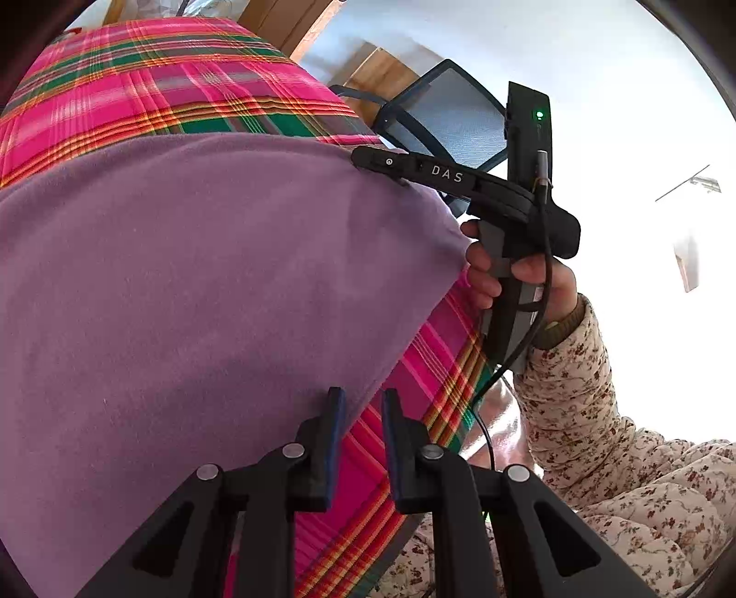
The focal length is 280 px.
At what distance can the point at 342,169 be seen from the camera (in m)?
0.189

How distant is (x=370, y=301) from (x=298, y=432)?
86 mm

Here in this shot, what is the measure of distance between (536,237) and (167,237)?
0.205 meters

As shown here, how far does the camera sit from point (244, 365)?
0.343 feet

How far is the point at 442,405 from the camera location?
18.0cm

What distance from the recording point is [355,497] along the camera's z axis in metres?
0.120

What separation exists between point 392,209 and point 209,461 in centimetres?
20.0

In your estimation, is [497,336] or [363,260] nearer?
[363,260]

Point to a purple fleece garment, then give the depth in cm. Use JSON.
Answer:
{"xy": [208, 284], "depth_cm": 10.6}

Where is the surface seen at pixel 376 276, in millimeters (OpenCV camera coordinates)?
(7, -27, 167)

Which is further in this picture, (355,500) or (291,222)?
(291,222)

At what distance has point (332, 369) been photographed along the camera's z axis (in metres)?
0.130

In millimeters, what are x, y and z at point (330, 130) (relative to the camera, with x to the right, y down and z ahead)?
(-33, -187, 227)

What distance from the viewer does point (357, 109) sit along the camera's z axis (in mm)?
945

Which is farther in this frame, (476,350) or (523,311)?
(476,350)

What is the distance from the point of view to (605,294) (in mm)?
847

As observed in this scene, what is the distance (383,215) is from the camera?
0.638ft

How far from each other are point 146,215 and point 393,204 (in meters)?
0.172
